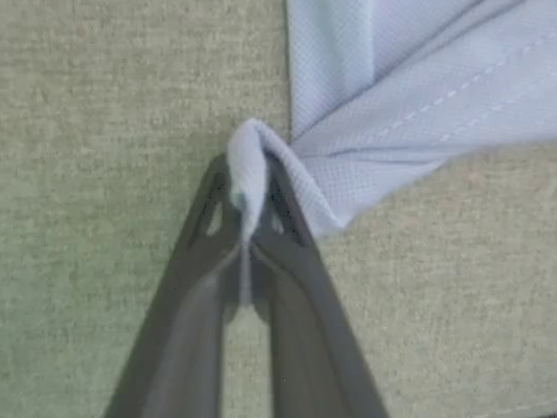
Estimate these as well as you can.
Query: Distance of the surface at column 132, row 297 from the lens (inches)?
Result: 4.5 in.
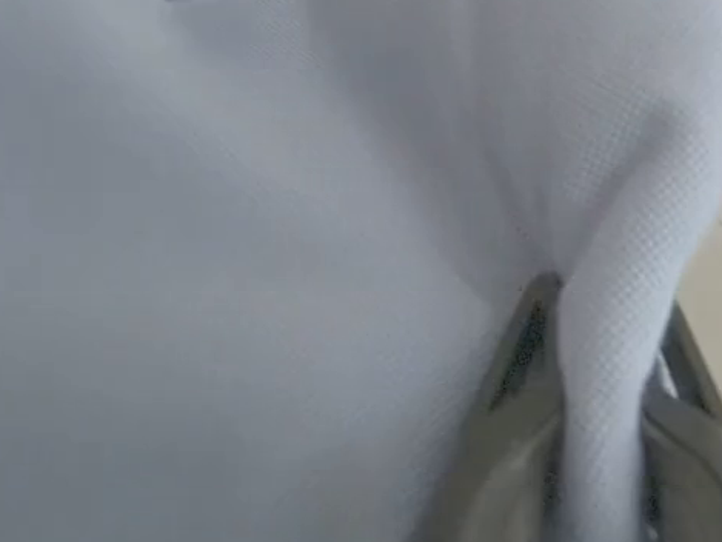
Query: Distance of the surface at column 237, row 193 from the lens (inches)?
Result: 5.7 in.
